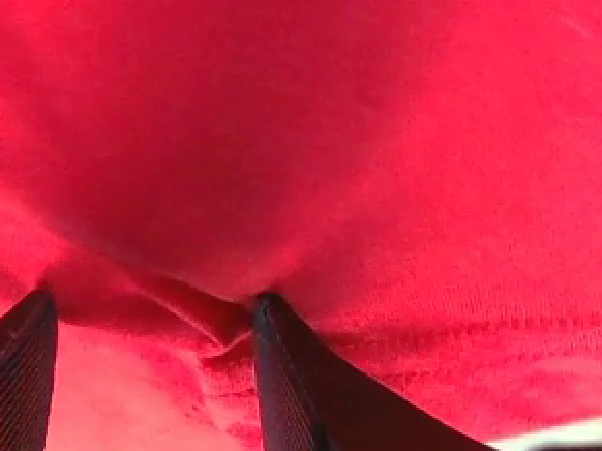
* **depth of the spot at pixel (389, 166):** 12.0 cm
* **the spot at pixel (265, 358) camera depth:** 12.9 cm
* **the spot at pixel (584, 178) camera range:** 12.3 cm
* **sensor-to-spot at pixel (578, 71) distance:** 10.8 cm
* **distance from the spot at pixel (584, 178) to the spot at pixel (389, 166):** 2.8 cm
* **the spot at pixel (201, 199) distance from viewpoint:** 12.8 cm
